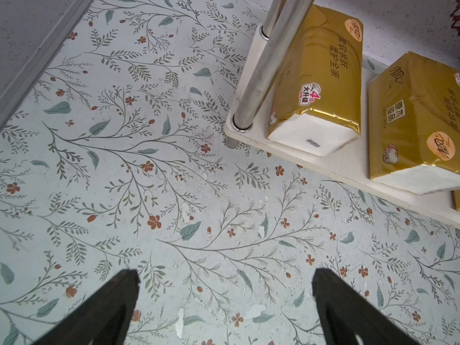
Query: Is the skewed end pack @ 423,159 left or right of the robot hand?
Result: right
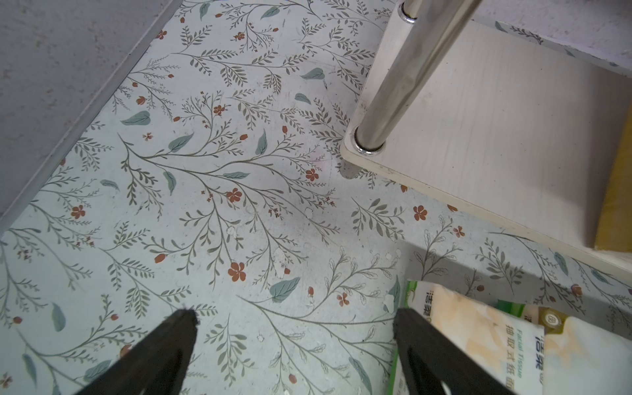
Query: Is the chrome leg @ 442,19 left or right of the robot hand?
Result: right
